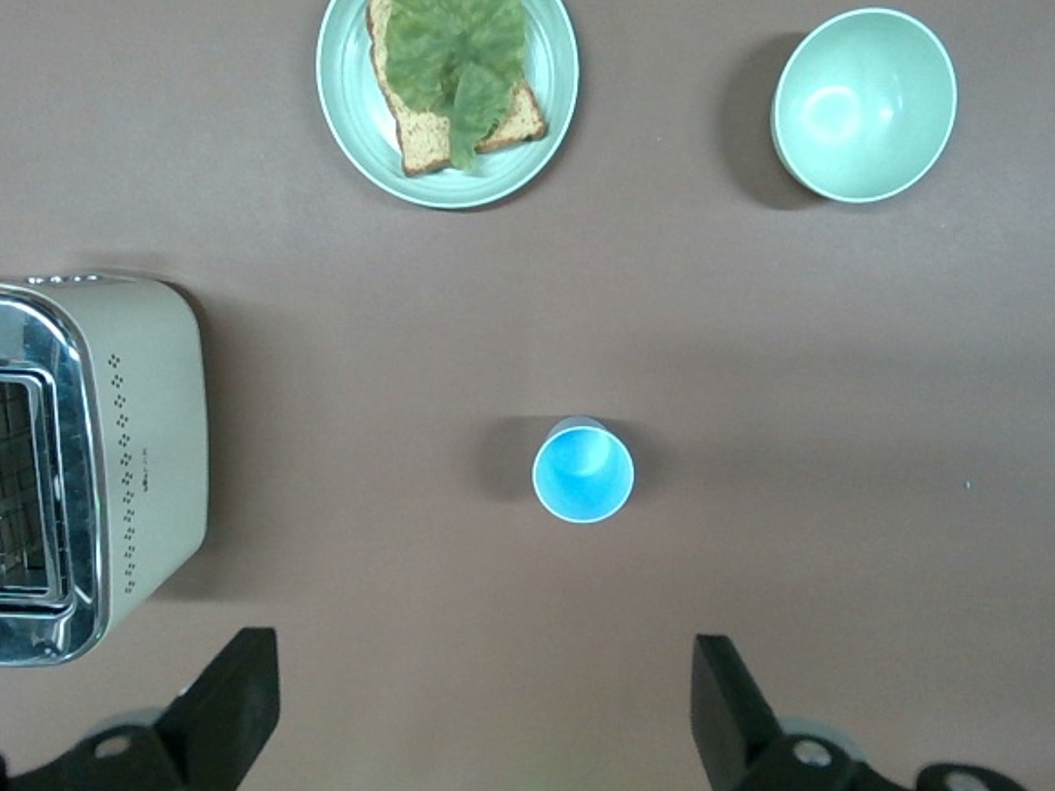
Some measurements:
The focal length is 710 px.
A straight line from the pale green bowl at pixel x=865, y=95 to the toaster at pixel x=75, y=390 would be 0.605 m long.
Of the toaster and the pale green bowl, the one nearer the lens is the toaster.
Looking through the camera, the blue cup at pixel x=583, y=467 is about 0.613 m away.
In reality, the pale green bowl is 0.134 m wide.
